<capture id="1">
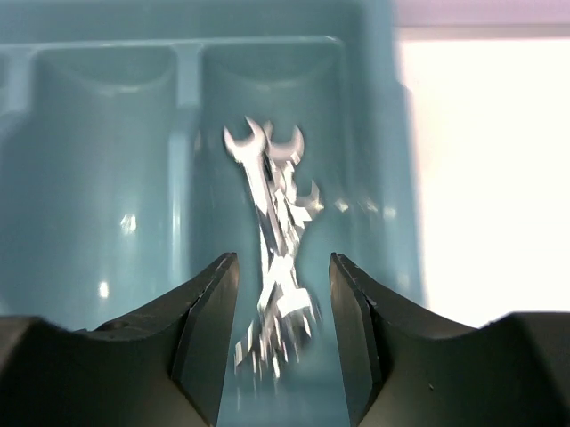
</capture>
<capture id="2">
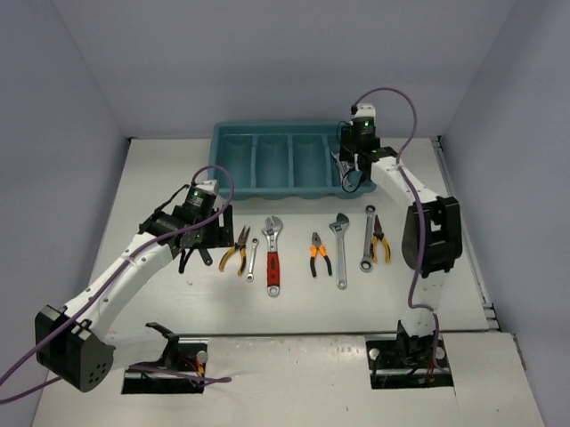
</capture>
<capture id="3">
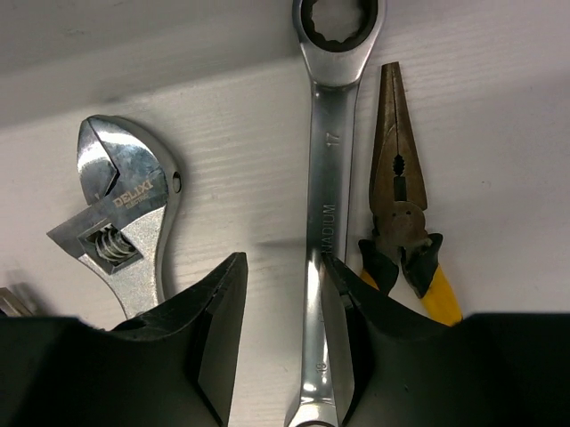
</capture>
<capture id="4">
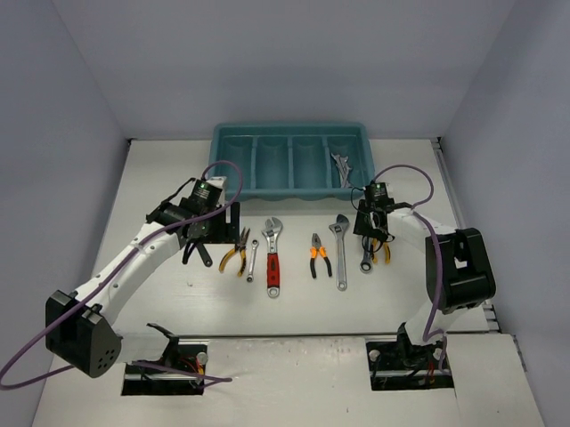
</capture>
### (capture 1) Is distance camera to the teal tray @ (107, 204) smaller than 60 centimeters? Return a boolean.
True

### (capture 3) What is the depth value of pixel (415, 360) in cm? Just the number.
4.4

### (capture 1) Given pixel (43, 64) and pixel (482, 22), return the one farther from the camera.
pixel (482, 22)

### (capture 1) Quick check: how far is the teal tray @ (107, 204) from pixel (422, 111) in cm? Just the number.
28.6

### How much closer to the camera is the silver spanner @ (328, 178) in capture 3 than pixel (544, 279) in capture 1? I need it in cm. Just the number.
15.0

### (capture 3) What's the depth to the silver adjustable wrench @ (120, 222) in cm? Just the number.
14.9

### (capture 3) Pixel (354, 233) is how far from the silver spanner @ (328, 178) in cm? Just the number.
2.9

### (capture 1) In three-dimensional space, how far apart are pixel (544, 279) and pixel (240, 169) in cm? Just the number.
27.4

